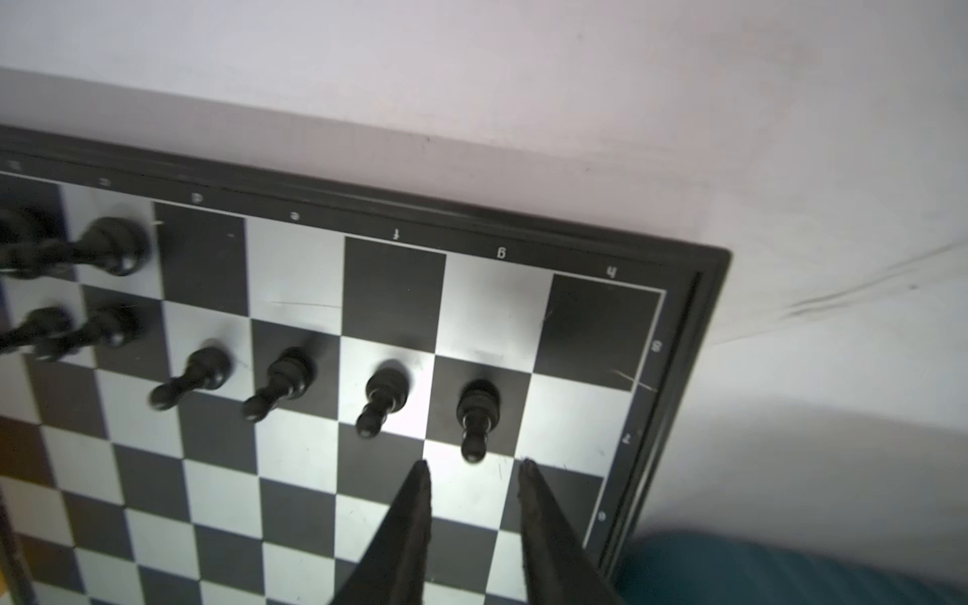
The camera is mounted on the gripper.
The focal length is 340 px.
Right now, the board @ (x=293, y=261) is 3.5 inches from the gripper tips.
